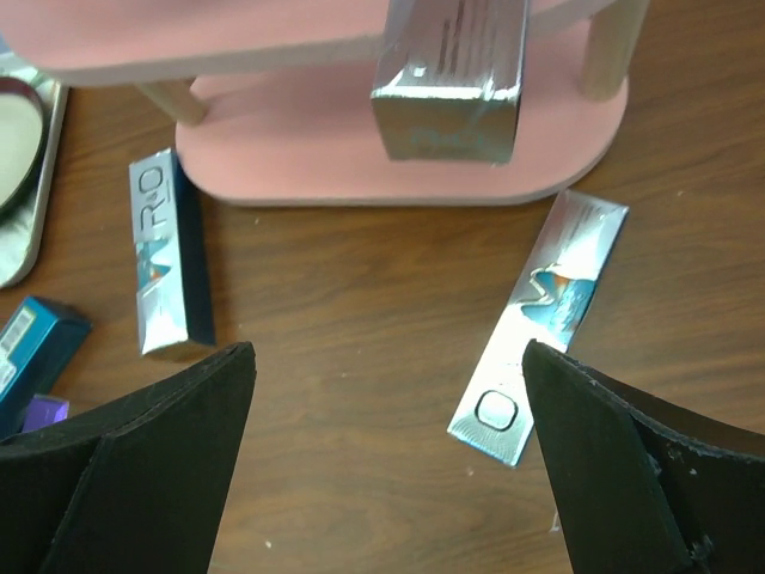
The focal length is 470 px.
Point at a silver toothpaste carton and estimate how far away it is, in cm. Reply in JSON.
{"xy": [554, 292], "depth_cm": 31.1}
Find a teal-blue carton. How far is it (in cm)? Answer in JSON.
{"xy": [46, 331], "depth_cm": 41.2}
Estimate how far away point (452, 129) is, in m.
0.15
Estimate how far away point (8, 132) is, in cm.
53.1
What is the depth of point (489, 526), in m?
0.32
